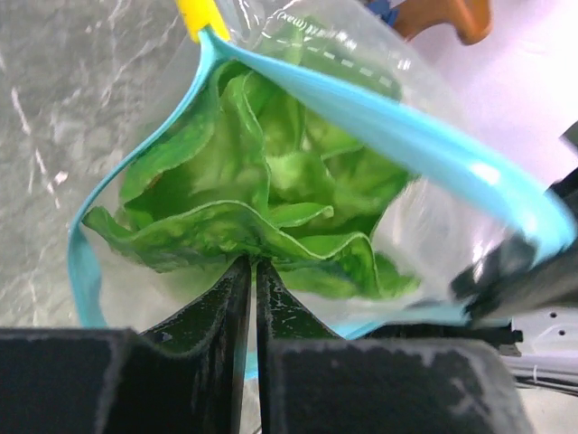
Query: Measure the point at 119,74 to the point at 567,372, straight line. Answer in m. Roughly is fine. Return JSON.
Result: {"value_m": 0.84}
Query: Which one is deeper in the image, the point at 485,262 or the point at 54,123? Return JSON.
Result: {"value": "point at 54,123"}
Query: Is the point at 500,147 less than 0.3 metres out from the lens? Return JSON.
Result: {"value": false}
Query: The point at 119,74 and the point at 567,372: which one is nearer to the camera? Return JSON.
Result: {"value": "point at 119,74"}
